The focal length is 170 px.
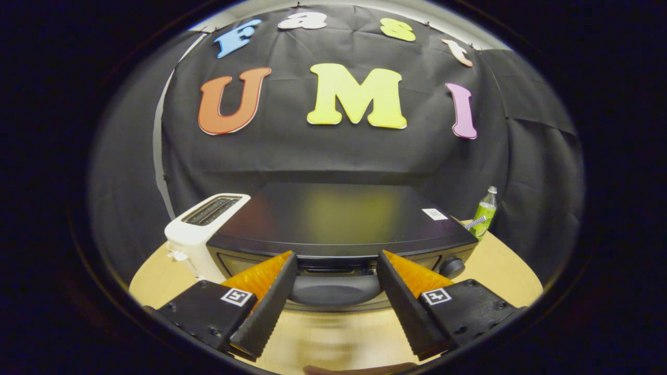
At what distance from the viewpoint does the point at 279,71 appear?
1.428 feet

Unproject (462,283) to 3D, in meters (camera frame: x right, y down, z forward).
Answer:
(0.073, 0.059, 0.065)

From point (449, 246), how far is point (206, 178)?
2.308ft

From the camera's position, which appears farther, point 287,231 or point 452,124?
point 452,124

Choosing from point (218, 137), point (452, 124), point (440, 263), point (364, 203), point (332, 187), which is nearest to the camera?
point (440, 263)

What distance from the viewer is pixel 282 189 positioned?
1.005 feet

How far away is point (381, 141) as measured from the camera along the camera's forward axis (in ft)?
1.738

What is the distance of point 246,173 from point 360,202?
427mm

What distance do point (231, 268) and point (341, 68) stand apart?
0.716 meters

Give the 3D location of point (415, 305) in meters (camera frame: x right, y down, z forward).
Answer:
(0.040, 0.066, 0.062)

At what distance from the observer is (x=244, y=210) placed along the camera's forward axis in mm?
216

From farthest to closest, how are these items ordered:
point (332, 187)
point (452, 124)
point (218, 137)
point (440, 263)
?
point (452, 124) → point (218, 137) → point (332, 187) → point (440, 263)

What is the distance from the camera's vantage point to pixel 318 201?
259 millimetres

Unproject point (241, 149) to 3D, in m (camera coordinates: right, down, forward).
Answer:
(-0.320, -0.172, 0.484)

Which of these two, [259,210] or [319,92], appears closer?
[259,210]

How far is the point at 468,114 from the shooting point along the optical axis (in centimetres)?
49.6

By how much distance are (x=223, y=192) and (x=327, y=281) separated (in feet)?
1.862

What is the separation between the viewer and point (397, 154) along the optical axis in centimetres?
54.0

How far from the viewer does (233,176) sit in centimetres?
50.3

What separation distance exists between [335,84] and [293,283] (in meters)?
0.636

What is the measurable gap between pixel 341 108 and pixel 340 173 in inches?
10.05

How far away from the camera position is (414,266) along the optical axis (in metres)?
0.108

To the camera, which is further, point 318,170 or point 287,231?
point 318,170
